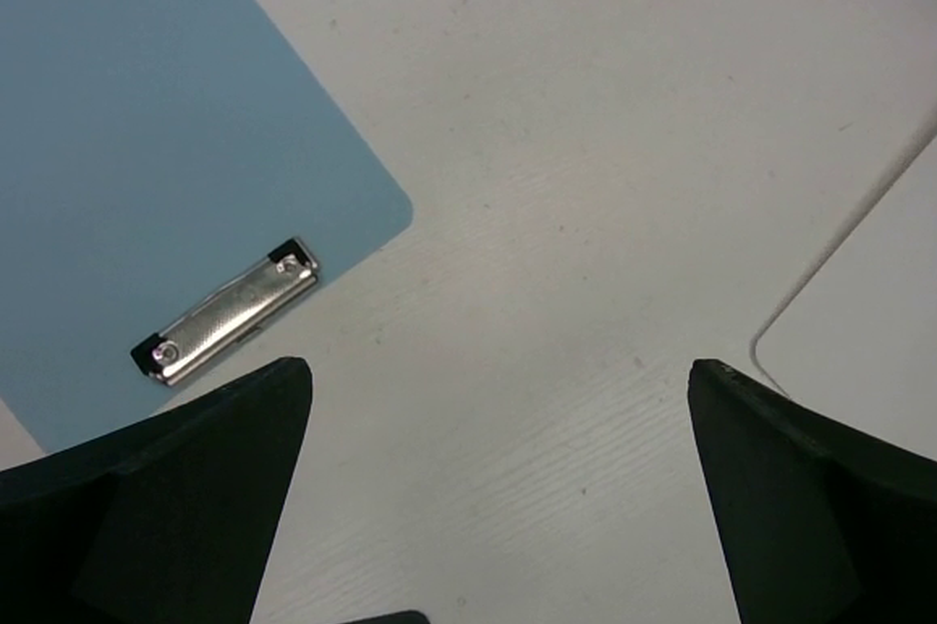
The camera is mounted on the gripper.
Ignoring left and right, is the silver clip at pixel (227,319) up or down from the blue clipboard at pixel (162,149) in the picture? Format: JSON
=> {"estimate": "down"}
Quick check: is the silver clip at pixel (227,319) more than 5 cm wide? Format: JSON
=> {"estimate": false}
